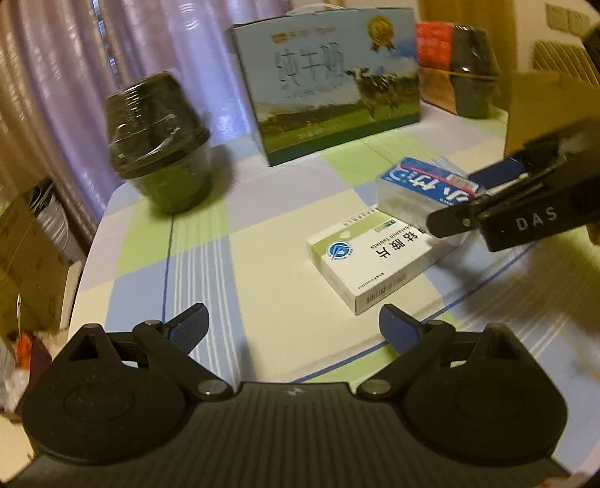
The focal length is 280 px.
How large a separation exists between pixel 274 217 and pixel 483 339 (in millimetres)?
246

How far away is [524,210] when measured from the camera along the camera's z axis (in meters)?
0.094

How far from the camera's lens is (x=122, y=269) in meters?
0.281

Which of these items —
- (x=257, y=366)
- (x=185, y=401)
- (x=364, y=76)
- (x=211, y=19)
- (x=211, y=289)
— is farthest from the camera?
(x=211, y=19)

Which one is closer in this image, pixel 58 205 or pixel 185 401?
pixel 185 401

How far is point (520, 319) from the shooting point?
154 millimetres

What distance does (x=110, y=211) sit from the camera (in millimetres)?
400

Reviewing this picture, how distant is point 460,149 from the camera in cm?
33.6

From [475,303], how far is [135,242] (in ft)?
1.210

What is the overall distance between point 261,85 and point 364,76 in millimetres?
148

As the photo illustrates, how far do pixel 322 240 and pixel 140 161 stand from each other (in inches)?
8.22

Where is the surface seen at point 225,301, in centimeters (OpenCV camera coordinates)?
(-5.9, 5.2, 22.6)

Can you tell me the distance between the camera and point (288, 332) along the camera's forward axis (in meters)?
0.195

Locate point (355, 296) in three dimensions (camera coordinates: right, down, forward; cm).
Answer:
(4.0, 3.8, 17.9)

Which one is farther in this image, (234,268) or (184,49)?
(184,49)

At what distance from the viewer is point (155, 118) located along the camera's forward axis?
0.817 feet

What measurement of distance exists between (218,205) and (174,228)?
0.061 meters

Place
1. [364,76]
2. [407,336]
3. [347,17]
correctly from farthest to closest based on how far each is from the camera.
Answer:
[364,76], [347,17], [407,336]

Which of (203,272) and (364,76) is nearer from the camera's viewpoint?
(203,272)

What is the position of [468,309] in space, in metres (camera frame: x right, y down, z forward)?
(0.129, 0.052, 0.175)

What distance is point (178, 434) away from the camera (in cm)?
4.3

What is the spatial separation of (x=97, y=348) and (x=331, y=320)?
158mm

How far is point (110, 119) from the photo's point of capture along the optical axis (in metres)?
0.241
